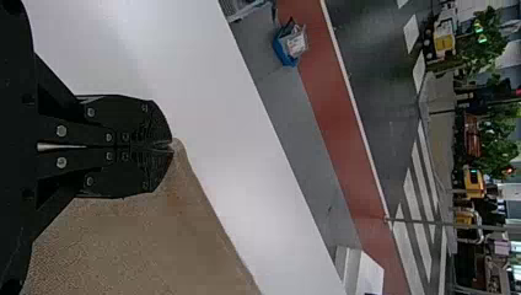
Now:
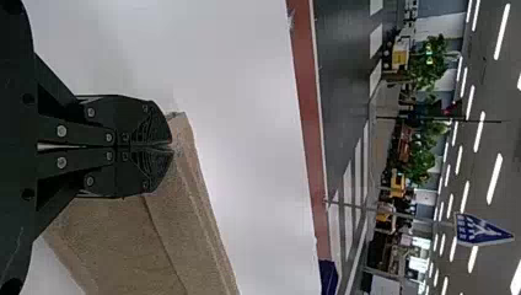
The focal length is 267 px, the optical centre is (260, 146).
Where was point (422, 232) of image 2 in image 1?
[520, 235]
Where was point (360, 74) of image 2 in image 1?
[400, 73]
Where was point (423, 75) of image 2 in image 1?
[478, 56]
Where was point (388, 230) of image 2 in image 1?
[475, 239]
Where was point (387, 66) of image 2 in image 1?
[431, 56]
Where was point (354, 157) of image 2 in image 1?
[413, 164]
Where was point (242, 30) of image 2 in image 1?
[150, 85]
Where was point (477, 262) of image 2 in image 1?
out of view
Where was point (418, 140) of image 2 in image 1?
[489, 128]
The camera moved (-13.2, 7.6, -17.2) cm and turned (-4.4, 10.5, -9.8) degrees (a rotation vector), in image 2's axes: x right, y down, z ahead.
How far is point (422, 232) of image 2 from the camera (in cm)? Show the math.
In image 1: (520, 235)
Lens distortion: small
Without the rotation = (520, 235) rotated by (4.4, -10.5, 9.8) degrees = (420, 235)
Shift in y = 235 − 232 = 3 px, too small to triangulate
Depth by eye ≈ 1002.1 cm
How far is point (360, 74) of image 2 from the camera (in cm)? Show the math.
In image 1: (400, 73)
Lens distortion: small
Without the rotation = (400, 73) rotated by (4.4, -10.5, 9.8) degrees = (356, 77)
Shift in x = 356 − 360 = -4 px, too small to triangulate
Depth by eye ≈ 536.5 cm
